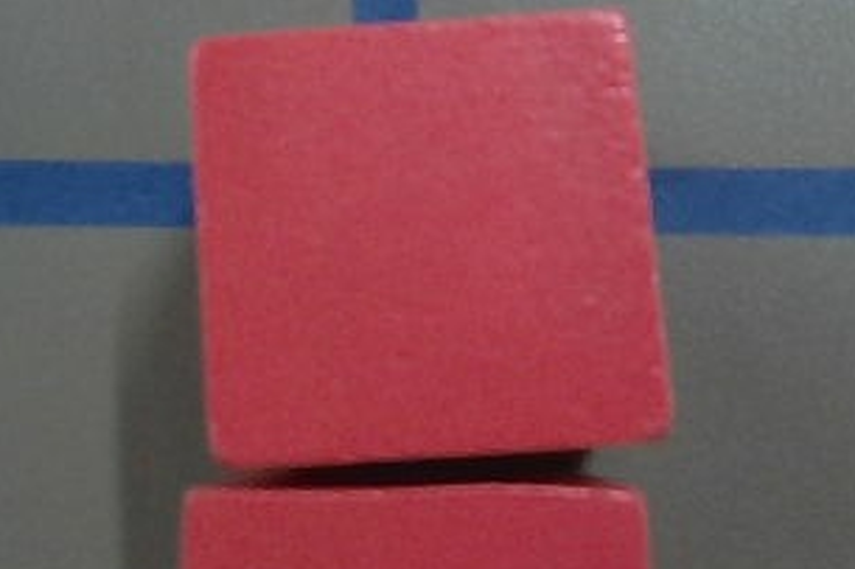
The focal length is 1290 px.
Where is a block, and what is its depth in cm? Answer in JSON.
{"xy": [430, 253], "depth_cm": 14.7}
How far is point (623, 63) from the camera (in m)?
0.15
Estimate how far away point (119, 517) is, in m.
0.19
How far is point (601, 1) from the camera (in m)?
0.20
